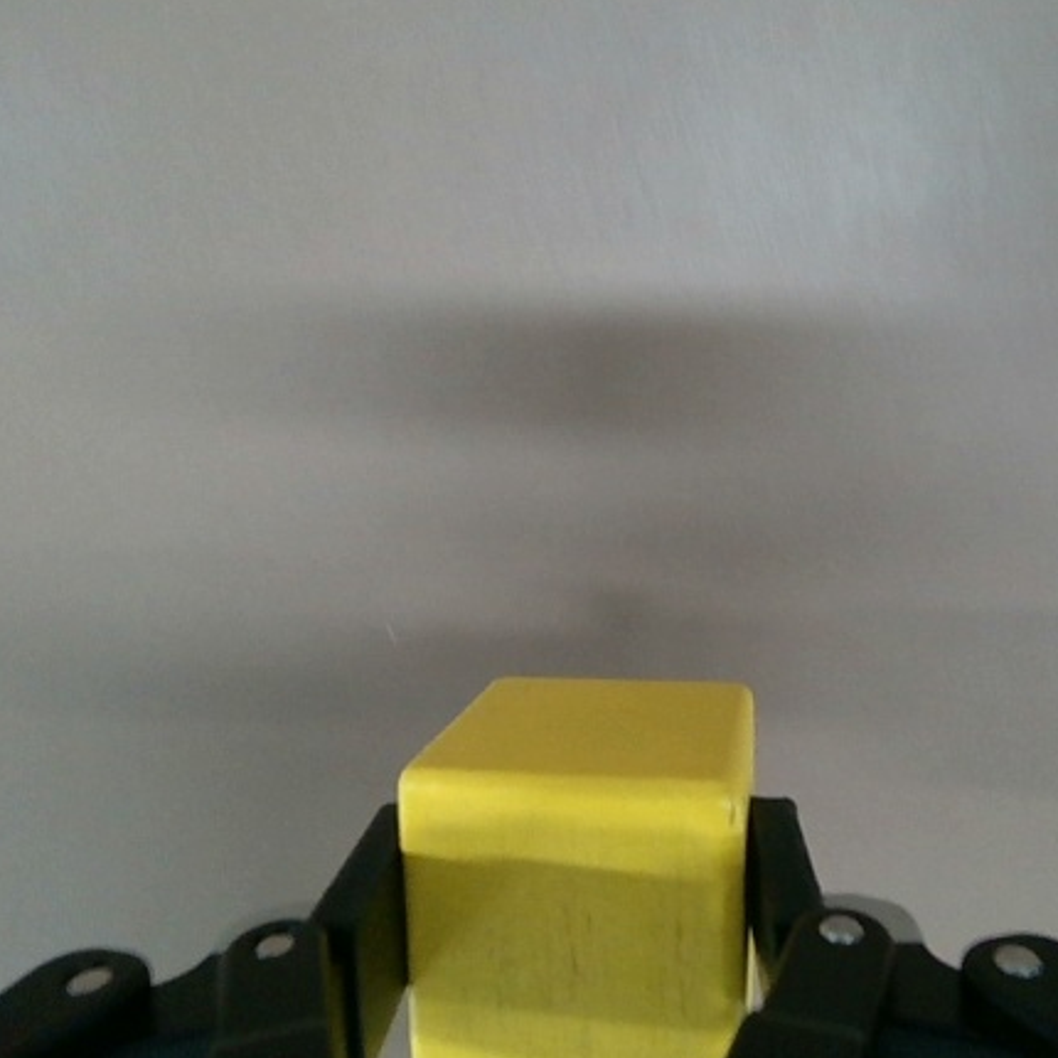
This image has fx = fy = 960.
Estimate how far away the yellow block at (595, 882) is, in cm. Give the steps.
Physical size ≈ 4.9 cm
Opposite edges: (407, 882), (741, 882)
Size in pixels = 741 − 407 = 334 px
Depth = focal length × physical size ÷ size in pixels = 960 × 4.9 ÷ 334 = 14.1 cm
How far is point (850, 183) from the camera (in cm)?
23.7
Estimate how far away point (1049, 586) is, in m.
0.258
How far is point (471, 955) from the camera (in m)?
0.140
